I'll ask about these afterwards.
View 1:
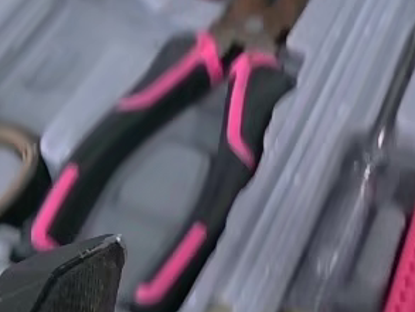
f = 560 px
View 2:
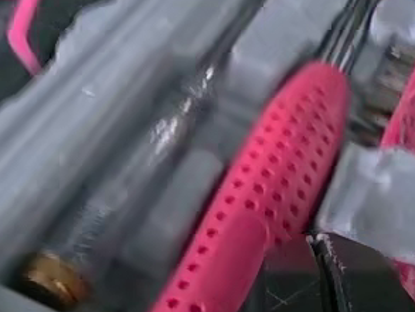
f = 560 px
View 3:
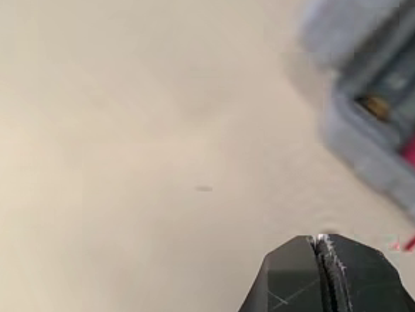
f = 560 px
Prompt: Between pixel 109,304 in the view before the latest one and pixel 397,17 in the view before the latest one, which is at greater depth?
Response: pixel 397,17 in the view before the latest one

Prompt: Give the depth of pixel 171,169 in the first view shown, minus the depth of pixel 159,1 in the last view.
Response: -4.0 centimeters

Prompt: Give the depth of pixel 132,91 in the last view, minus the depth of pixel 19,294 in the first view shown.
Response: 12.9 centimeters

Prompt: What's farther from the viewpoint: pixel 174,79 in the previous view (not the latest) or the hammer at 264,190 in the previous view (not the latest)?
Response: pixel 174,79 in the previous view (not the latest)

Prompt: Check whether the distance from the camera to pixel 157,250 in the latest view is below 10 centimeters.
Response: no

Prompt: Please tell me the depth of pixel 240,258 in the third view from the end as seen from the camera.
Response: about 15.7 centimeters

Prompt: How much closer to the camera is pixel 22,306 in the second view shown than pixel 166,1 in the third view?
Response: 12.1 centimeters

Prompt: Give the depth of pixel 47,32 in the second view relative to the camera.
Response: about 14.6 centimeters

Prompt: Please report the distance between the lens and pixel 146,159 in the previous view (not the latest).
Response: about 13.4 centimeters

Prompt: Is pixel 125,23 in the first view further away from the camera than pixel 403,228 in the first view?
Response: yes

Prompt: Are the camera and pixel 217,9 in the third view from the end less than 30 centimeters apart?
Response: yes

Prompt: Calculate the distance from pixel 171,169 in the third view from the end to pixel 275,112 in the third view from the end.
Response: about 3.9 centimeters

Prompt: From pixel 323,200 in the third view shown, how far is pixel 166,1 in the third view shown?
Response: about 9.9 centimeters

